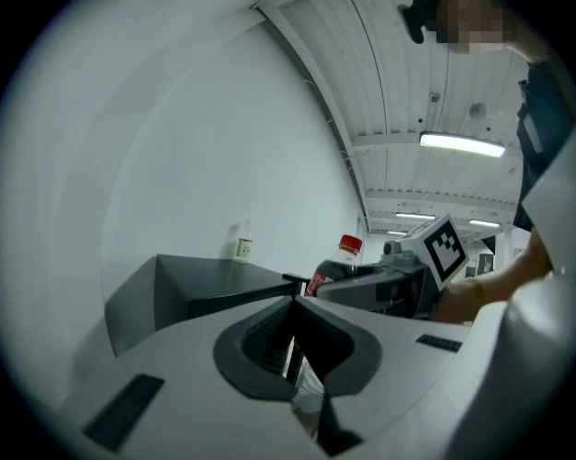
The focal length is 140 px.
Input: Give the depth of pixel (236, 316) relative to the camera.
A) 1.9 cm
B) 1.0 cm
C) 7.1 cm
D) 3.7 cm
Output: C
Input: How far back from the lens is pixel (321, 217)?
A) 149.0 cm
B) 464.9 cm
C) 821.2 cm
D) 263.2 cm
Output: A
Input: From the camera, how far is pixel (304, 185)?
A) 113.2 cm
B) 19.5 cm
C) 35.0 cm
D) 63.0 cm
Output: A
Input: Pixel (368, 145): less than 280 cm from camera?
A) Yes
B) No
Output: A
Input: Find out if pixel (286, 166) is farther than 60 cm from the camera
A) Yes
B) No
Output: A
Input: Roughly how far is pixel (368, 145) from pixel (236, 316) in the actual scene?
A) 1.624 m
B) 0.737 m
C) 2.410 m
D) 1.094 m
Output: C
